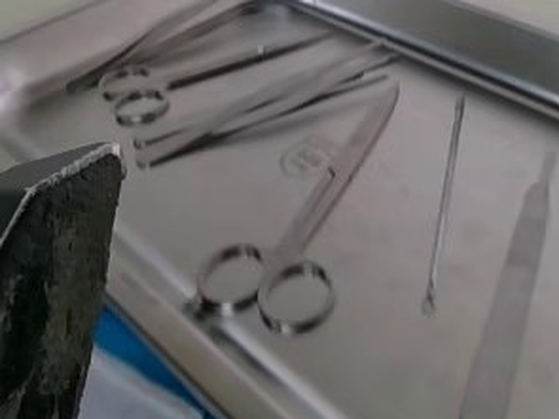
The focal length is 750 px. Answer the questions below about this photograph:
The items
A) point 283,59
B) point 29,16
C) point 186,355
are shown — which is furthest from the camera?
point 29,16

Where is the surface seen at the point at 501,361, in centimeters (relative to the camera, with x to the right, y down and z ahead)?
(6.4, 4.3, 21.8)

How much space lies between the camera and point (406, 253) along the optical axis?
254 mm

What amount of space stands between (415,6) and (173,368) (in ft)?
0.677

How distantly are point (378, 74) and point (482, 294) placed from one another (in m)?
0.133

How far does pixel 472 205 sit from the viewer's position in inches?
10.49

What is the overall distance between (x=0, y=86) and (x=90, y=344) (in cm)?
26.9

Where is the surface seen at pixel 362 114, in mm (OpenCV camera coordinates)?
(35, -41, 314)

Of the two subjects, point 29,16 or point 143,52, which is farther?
point 29,16

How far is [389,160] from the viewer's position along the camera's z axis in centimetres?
28.9

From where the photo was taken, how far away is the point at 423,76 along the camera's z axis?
0.331m

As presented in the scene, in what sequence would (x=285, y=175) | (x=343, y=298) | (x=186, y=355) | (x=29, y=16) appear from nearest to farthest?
(x=186, y=355)
(x=343, y=298)
(x=285, y=175)
(x=29, y=16)

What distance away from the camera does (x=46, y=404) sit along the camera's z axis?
7.7cm

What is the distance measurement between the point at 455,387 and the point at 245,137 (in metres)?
0.142

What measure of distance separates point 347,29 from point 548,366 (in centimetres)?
20.8

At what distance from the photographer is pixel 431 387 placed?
0.213 metres

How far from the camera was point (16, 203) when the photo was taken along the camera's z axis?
2.87 inches

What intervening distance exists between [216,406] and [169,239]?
0.083 meters

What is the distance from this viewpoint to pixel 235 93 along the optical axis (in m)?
0.331

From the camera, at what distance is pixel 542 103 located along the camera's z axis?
0.978ft

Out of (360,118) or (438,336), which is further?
(360,118)

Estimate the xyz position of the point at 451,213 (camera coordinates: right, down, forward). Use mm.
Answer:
(61, 1, 265)
